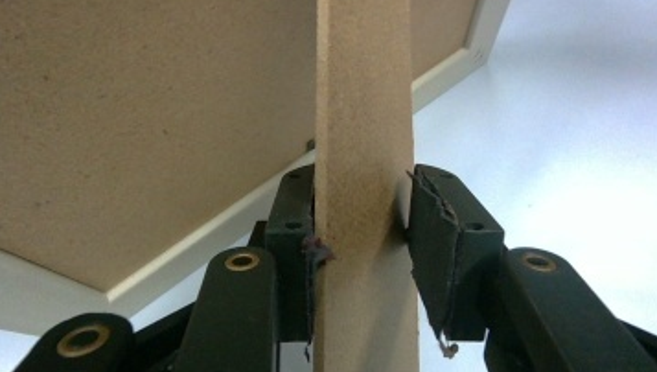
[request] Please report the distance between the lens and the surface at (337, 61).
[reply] The depth is 8.4 cm.
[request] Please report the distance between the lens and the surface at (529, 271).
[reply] The depth is 6.6 cm.
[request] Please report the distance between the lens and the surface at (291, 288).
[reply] The depth is 7.7 cm.
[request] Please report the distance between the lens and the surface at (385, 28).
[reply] The depth is 9.9 cm.
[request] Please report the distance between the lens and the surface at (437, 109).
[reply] The depth is 22.0 cm.
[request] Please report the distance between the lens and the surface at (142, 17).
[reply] The depth is 10.3 cm.
